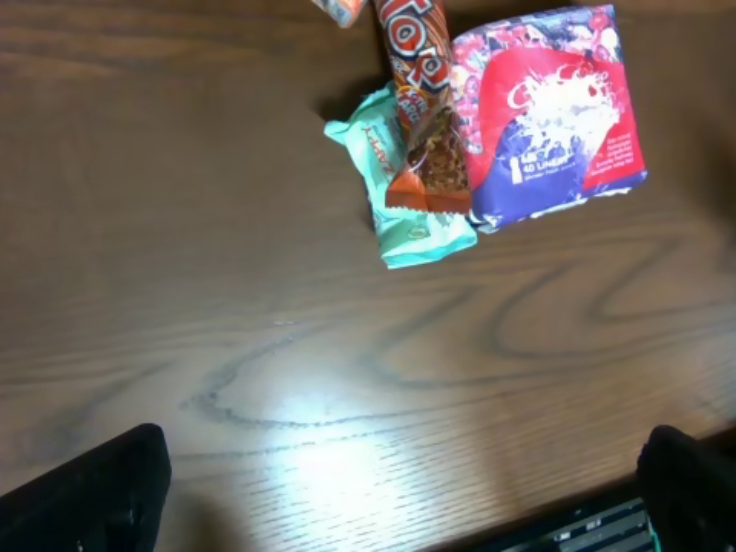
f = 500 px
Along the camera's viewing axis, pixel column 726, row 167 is 42 centimeters out.
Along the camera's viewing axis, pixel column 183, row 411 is 34 centimeters out.
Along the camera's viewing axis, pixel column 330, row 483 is 37 centimeters out.
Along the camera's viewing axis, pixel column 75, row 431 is 33 centimeters out.
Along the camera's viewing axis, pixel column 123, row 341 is 33 centimeters out.
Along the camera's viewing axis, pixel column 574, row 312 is 40 centimeters out.
